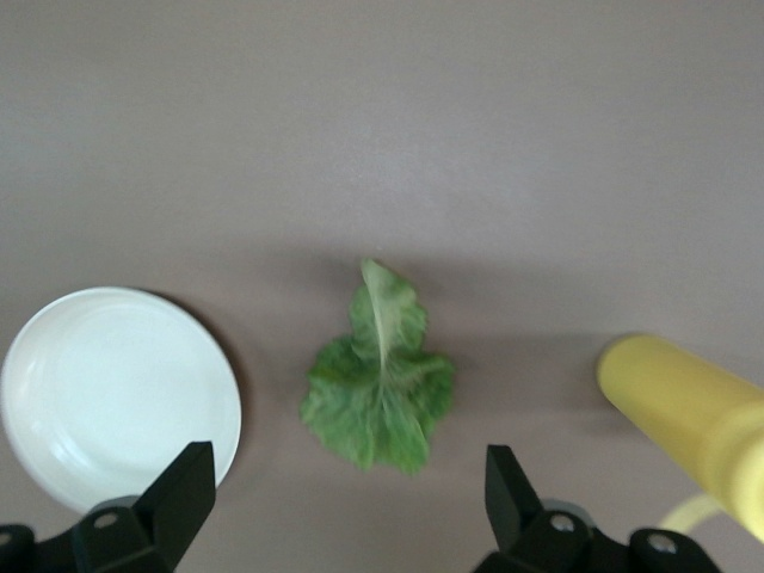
Q: Guess how far the yellow squeeze bottle at column 701, row 412 is from the lens.
A: About 24.8 cm from the camera.
Q: Guess how far the green lettuce leaf at column 377, row 396 is from the lens.
A: About 36.2 cm from the camera.
Q: Guess how far the white plate at column 115, row 381 is from the lens.
A: About 38.5 cm from the camera.
Q: What lateral correction lines the TCP up with the green lettuce leaf at column 377, row 396?
A: Close to 0.7 cm to the right.
Q: In which lateral direction, left or right, does the white plate at column 115, row 381 sit relative to the gripper?
A: Hmm, left.
Q: so is the yellow squeeze bottle at column 701, row 412 left of the tool tip or what
A: no
